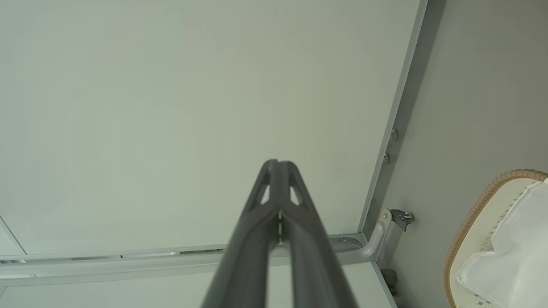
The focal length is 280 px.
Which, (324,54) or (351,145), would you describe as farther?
(351,145)

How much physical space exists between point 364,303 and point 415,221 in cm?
27.3

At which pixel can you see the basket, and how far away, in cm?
[474,215], 42.5 cm

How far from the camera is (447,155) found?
66.8cm

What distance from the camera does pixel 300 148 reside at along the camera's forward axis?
80.2cm

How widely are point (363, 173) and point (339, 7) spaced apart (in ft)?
1.611

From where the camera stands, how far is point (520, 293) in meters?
0.436

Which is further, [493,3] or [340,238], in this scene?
[340,238]

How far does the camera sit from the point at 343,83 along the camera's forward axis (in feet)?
2.321

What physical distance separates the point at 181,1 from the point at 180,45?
9.2 cm

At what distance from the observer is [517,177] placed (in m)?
0.347

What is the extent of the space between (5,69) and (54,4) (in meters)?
0.198

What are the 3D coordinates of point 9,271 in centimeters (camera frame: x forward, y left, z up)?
(81.6, 80.8, -36.1)

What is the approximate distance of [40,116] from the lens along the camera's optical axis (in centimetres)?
65.7

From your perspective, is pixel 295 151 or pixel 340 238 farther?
pixel 340 238

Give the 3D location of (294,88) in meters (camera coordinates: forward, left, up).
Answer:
(0.702, -0.053, 0.167)

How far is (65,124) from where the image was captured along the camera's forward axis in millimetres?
676

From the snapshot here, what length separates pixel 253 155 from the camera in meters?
0.800
